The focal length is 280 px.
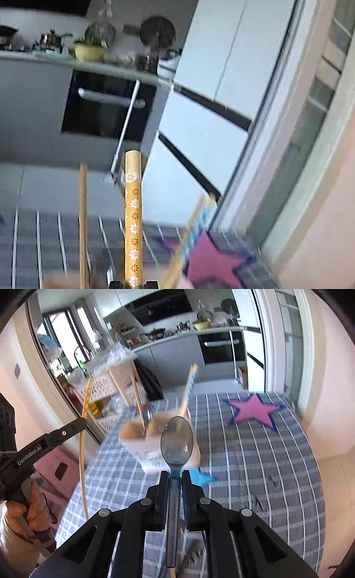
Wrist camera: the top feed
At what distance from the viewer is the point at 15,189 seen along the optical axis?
4.880 feet

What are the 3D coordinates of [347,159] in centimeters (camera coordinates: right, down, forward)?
(46.7, 1.0, 67.6)

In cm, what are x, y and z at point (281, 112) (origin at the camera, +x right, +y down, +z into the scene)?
(23.4, -8.1, 60.9)

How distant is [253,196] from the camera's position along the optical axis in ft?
2.212

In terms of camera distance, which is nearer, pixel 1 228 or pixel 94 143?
pixel 1 228

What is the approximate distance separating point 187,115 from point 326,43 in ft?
2.686

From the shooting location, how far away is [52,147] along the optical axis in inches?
72.44

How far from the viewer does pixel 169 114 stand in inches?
59.52

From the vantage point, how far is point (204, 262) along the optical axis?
1.763 ft

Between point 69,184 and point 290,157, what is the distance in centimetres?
146.3

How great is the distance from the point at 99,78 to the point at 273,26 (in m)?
1.251

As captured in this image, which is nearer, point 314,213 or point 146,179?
point 314,213

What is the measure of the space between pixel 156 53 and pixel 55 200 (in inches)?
61.11

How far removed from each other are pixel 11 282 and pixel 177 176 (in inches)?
39.91

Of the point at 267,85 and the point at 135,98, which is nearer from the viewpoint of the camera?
the point at 267,85

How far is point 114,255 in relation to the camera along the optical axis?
468mm

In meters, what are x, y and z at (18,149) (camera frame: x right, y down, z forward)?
(-1.081, -0.012, 1.735)

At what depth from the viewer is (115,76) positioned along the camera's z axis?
1851 mm

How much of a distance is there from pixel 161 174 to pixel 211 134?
44.8cm

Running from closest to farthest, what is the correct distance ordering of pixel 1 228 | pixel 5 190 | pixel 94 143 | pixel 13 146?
pixel 1 228, pixel 5 190, pixel 13 146, pixel 94 143

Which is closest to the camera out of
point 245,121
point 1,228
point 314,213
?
point 1,228

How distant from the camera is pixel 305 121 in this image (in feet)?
2.182

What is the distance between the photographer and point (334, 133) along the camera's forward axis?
64.2cm
